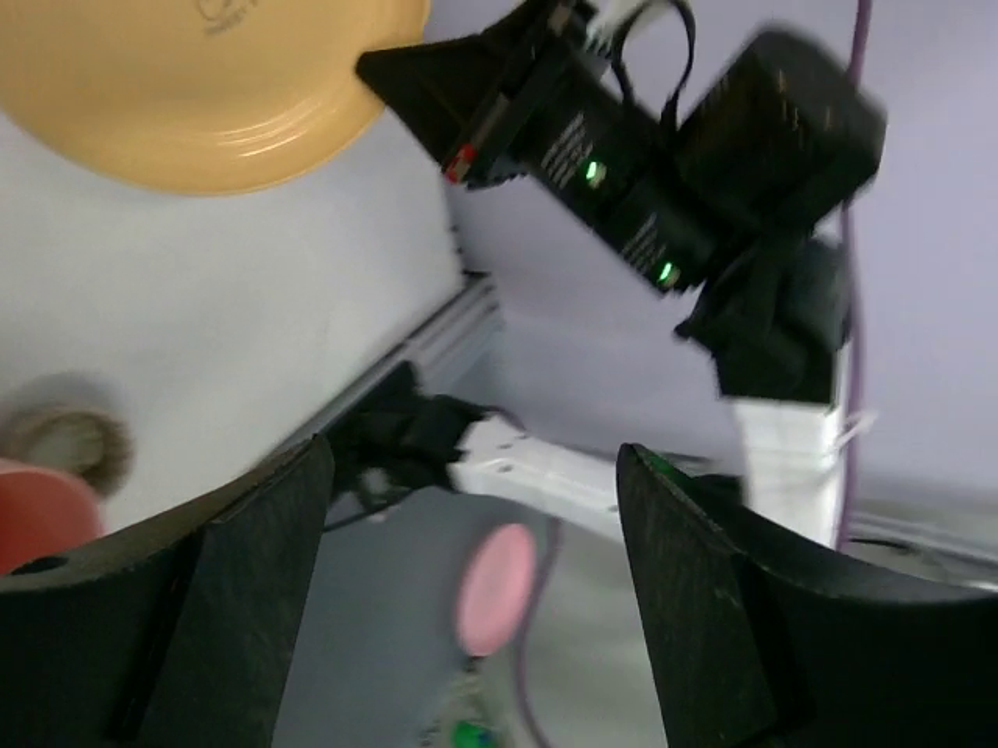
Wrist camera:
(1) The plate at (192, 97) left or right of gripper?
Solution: left
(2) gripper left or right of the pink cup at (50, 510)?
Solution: right
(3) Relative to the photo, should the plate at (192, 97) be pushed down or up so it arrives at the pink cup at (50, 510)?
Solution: down
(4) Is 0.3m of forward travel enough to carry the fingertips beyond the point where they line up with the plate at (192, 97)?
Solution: yes
